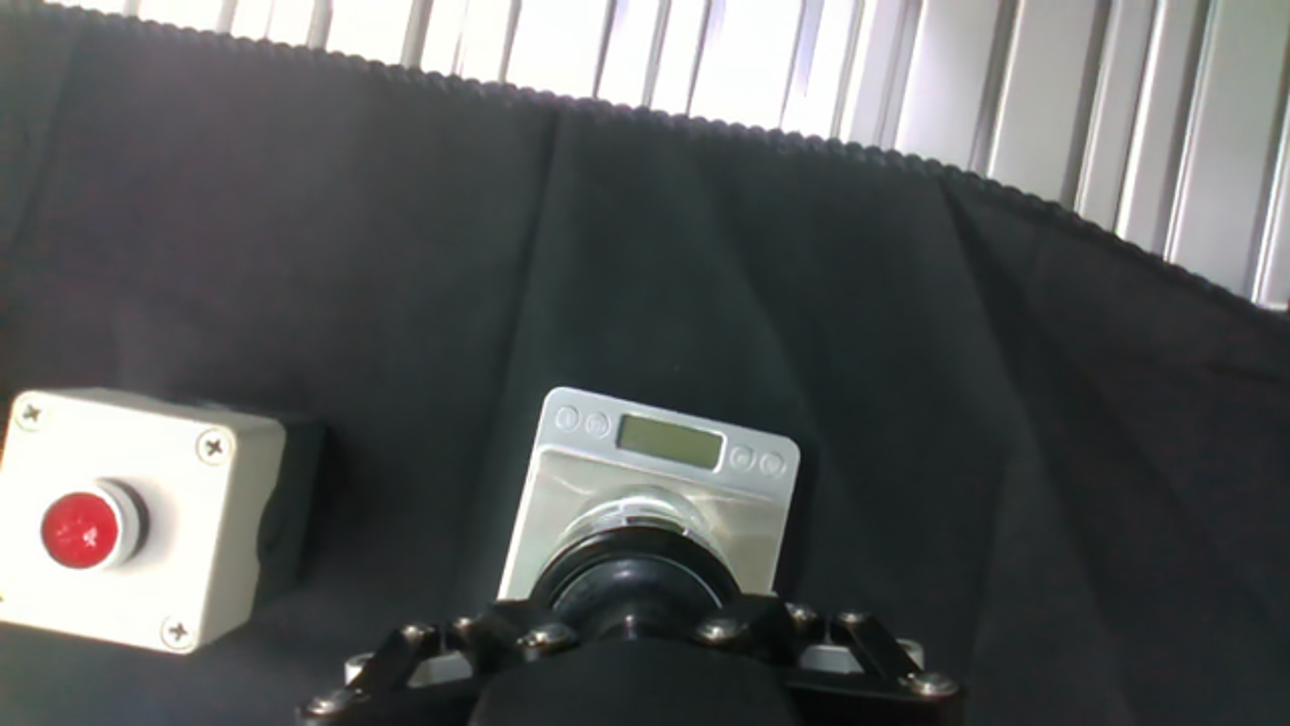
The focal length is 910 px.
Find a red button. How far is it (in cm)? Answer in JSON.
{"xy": [77, 527], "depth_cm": 28.1}
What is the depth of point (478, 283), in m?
0.381
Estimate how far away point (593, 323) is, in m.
0.380
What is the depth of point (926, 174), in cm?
37.9
